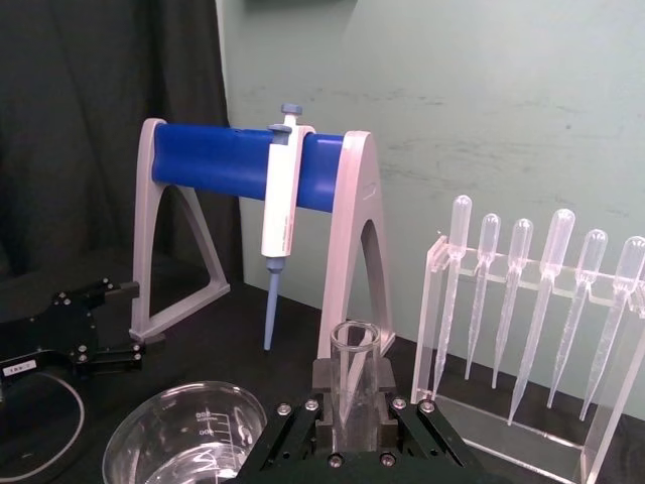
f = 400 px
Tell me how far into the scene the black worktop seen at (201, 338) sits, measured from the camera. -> 0.536 meters or so.
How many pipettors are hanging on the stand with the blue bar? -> There is one pipettor hanging on the stand.
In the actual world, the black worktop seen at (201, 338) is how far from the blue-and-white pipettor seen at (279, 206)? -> My estimate is 0.270 meters.
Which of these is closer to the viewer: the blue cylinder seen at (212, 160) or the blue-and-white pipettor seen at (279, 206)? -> That would be the blue-and-white pipettor.
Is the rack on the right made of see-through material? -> Yes, it's see-through.
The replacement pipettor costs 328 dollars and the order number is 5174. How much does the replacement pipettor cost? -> 328 dollars
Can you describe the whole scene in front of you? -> I see a dark worktop with lab equipment on it, in front of a pale wall and a dark curtain. A pipettor hangs from a stand with a blue bar, and a clear rack on the right holds a row of plastic droppers. My gripper is at a clear glass tube, with a round glass dish to its left.
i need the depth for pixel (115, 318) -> Estimated at 0.584 meters.
